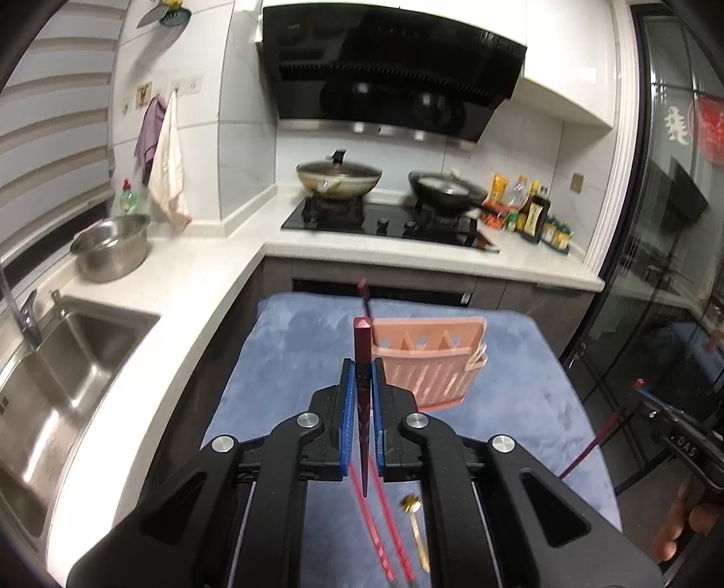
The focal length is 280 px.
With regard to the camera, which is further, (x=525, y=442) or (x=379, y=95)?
(x=379, y=95)

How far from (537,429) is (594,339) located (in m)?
1.03

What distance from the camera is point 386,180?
124.1 cm

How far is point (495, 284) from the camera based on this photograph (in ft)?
2.86

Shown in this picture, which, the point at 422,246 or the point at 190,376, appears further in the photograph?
the point at 422,246

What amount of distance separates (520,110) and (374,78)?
0.78 metres

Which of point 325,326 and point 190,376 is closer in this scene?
point 190,376

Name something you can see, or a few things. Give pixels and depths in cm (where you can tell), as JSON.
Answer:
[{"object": "pink slotted utensil holder", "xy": [427, 366], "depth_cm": 35.6}, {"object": "blue cloth", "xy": [289, 362], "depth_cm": 48.7}, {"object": "dark red chopstick", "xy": [362, 362]}, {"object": "gold spoon", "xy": [414, 520], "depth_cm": 26.9}]

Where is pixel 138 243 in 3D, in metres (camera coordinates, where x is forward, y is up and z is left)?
(0.550, 0.132, 0.592)

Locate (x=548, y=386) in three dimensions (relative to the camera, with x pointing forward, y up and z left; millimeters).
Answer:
(475, -199, -397)

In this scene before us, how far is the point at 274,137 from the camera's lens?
108.5 centimetres

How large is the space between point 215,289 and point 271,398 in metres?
0.28

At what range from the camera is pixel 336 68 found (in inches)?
30.17

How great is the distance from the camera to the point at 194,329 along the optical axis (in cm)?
43.7

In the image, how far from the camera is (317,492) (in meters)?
0.30

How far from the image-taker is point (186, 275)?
577 millimetres

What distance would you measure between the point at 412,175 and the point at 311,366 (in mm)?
854

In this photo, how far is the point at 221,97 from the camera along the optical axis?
0.55 m
